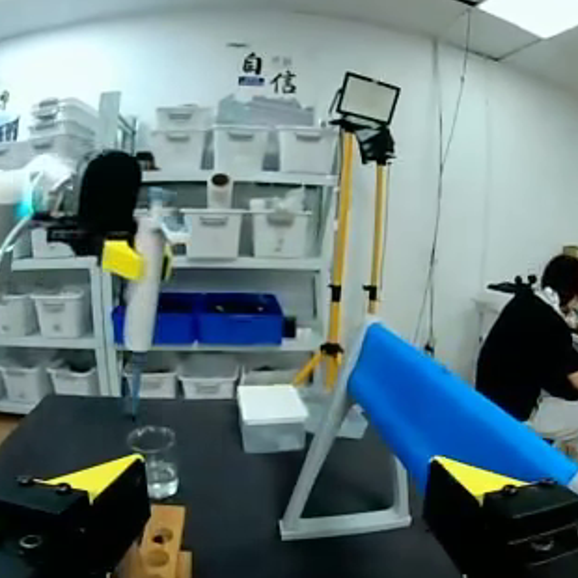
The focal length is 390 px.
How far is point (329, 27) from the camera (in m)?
2.085
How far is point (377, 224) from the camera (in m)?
2.029
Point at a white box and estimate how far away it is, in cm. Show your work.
Location: (271, 411)
Edge pixels: (242, 420), (307, 417)
Span in pixels = sqrt((307 - 242)^2 + (420 - 417)^2) = 65 px
Actual span ≈ 10.2 cm
Depth = focal length * actual span / span in pixels = 390 * 10.2 / 65 = 61.2 cm
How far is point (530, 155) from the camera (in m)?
2.478
